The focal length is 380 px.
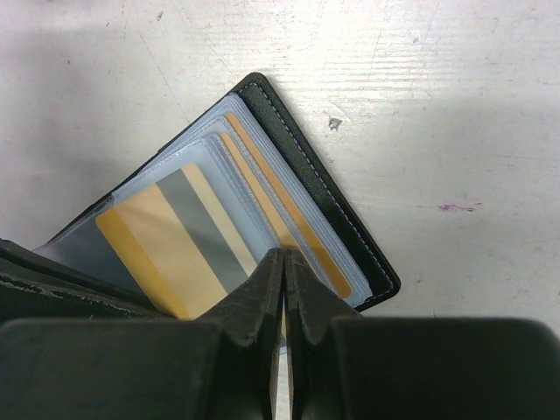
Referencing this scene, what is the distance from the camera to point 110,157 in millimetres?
181

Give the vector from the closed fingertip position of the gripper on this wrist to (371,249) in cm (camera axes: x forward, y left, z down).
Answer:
(0.1, -3.5, -0.2)

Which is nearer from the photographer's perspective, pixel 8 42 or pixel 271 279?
pixel 271 279

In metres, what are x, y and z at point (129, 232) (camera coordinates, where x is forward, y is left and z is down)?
(0.163, 0.064, 0.009)

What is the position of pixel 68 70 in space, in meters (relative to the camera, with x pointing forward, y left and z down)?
(0.177, 0.098, -0.065)

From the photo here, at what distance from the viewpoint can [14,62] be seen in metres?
0.18

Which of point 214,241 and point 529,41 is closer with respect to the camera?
point 529,41

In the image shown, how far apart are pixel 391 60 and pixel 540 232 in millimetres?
82

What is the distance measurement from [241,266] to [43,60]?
135 millimetres

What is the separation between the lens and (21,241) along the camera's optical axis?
8.30 inches

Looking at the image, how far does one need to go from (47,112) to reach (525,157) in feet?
0.69

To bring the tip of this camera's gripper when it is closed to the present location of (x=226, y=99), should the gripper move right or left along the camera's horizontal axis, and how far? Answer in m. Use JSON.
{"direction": "left", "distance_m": 0.022}

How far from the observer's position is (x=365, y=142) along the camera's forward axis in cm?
14.5

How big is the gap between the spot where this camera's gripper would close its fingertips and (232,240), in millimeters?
22

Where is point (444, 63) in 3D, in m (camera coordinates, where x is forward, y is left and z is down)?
(0.130, -0.058, -0.051)

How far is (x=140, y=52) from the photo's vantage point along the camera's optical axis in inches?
6.46

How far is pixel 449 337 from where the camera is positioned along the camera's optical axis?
32 mm

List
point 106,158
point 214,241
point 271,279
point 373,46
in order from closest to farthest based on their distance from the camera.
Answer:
point 271,279, point 373,46, point 214,241, point 106,158

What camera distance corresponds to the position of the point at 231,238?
0.16 meters

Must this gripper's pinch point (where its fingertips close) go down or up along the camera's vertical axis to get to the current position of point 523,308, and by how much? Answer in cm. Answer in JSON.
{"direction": "down", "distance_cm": 1.9}

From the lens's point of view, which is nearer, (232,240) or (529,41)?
(529,41)

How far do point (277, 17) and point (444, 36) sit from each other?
6.1 centimetres

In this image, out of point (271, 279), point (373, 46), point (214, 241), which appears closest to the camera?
point (271, 279)

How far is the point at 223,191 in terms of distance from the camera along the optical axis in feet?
0.50

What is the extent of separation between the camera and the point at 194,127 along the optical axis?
152 mm

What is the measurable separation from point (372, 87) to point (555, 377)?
0.410ft
